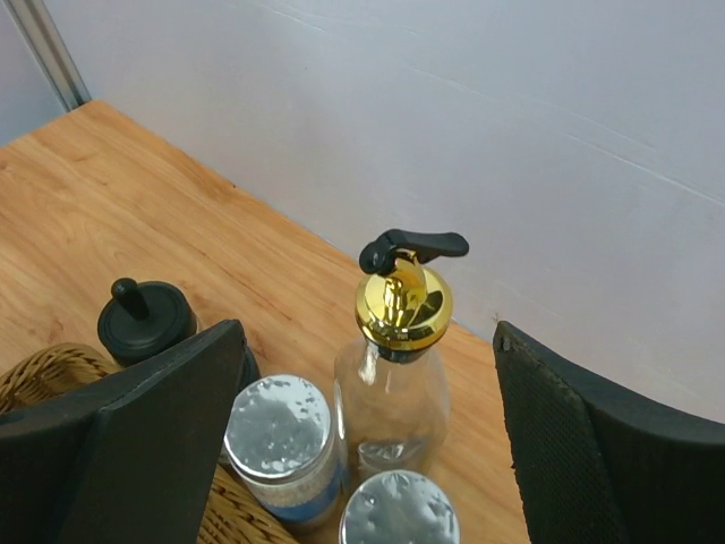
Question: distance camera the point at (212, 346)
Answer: 12.8cm

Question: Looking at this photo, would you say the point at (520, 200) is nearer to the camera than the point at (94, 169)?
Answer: yes

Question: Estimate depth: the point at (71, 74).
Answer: 66.4cm

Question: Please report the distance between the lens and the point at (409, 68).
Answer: 31.5cm

